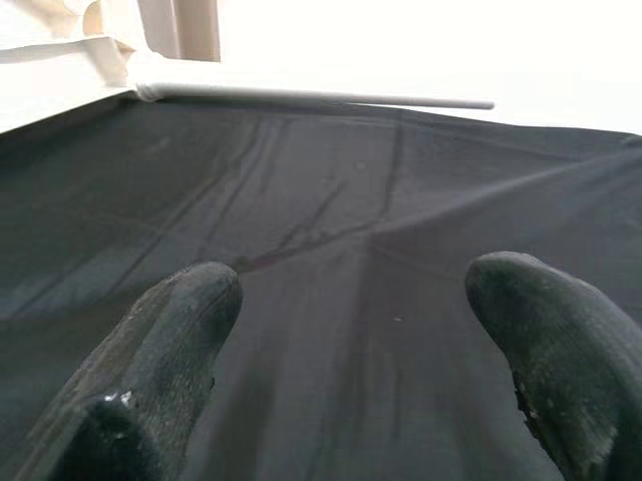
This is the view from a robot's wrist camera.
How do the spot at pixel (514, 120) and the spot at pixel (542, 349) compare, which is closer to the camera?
the spot at pixel (542, 349)
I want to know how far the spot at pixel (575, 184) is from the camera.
37.3 centimeters
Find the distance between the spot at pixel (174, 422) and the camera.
6.7 centimeters
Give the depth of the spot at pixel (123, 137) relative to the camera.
35.8 centimeters
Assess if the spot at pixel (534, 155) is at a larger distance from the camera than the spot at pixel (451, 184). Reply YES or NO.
YES
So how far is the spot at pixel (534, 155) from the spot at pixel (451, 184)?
13.1 centimeters
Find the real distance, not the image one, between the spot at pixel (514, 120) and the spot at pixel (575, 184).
17.0 centimeters
